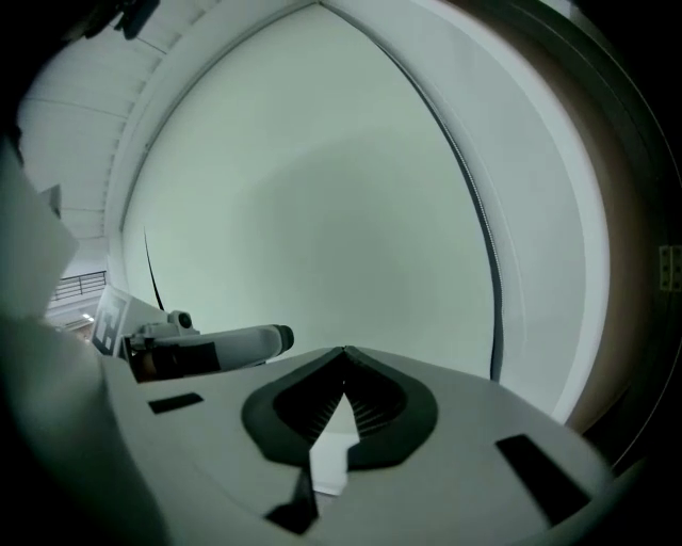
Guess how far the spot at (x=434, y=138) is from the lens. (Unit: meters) Estimated at 0.35 meters.
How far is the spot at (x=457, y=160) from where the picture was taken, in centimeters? Close to 33 centimeters.
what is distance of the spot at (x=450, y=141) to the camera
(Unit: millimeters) 314 millimeters, roughly.
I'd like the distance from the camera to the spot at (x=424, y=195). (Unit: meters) It's roughly 0.37 meters from the lens.
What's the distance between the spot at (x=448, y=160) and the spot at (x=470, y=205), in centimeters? It's about 14 centimeters.
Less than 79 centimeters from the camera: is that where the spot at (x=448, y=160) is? Yes.
